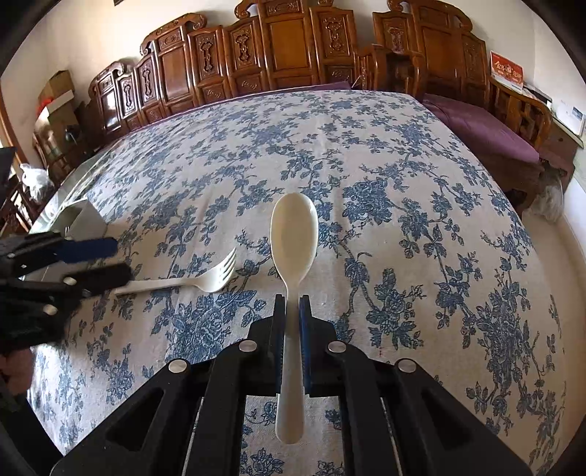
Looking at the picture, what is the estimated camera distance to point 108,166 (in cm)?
44.2

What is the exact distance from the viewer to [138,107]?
1072 mm

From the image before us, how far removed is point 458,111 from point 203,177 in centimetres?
96.0

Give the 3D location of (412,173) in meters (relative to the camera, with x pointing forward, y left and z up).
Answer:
(0.222, -0.138, 0.084)

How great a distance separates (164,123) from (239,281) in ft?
2.205

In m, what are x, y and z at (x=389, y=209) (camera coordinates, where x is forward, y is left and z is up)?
(0.191, -0.090, 0.034)

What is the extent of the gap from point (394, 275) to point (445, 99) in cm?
113.7

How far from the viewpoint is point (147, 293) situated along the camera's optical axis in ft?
0.563

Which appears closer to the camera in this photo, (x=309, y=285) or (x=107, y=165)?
(x=309, y=285)

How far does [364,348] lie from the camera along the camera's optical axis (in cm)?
12.4

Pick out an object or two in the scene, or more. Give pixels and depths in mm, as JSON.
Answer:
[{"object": "spoon", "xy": [293, 234], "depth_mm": 148}]

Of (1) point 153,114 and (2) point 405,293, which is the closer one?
(2) point 405,293

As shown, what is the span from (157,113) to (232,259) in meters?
1.539

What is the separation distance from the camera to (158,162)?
34.6 centimetres

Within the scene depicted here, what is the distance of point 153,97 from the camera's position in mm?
1034

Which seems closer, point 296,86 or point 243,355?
point 243,355

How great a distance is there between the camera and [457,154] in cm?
24.2

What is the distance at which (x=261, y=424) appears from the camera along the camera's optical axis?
10.2cm
